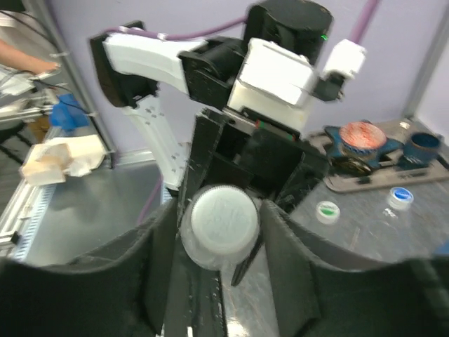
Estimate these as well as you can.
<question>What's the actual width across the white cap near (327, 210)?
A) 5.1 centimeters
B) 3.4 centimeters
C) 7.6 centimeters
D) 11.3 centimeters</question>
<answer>B) 3.4 centimeters</answer>
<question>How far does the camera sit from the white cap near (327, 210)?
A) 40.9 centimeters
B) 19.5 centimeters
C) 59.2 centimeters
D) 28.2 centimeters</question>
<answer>A) 40.9 centimeters</answer>
